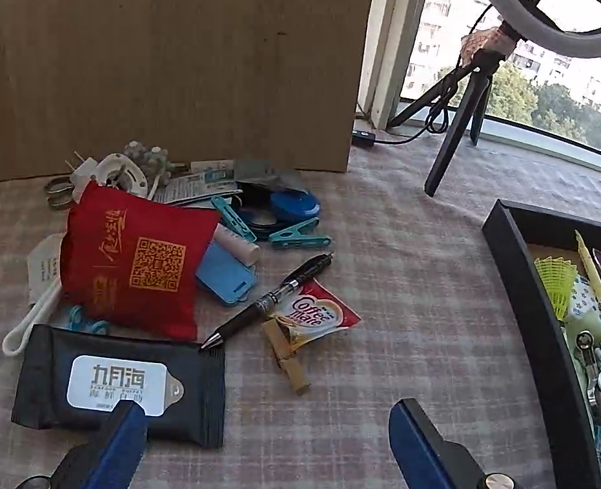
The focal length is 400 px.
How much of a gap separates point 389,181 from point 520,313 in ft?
0.679

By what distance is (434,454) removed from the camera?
0.078 meters

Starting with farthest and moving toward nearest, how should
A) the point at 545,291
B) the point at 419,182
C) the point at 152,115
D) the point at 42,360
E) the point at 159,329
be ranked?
the point at 419,182, the point at 152,115, the point at 545,291, the point at 159,329, the point at 42,360

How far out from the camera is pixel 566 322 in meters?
0.316

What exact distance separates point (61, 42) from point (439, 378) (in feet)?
1.546

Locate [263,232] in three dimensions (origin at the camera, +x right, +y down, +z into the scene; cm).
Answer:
(-3.3, -1.1, 35.9)

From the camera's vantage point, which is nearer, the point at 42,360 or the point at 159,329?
the point at 42,360

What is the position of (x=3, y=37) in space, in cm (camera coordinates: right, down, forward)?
(-30.2, -23.6, 29.0)

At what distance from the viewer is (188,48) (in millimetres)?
344

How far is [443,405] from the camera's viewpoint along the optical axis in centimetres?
27.1

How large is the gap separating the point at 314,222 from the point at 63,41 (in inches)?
12.58

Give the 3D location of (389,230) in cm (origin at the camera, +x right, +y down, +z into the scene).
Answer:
(8.9, -1.5, 39.2)

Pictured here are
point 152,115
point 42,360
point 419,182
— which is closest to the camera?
point 42,360

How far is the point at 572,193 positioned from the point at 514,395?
1.362 feet

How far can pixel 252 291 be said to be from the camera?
319 millimetres

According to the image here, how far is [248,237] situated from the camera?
0.344 meters

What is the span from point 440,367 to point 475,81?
0.319 meters

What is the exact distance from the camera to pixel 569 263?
0.329 m

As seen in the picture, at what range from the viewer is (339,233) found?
0.380 m

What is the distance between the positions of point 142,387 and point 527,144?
65.8cm

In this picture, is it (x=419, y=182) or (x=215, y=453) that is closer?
(x=215, y=453)

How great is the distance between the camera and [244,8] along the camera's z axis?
12.93 inches
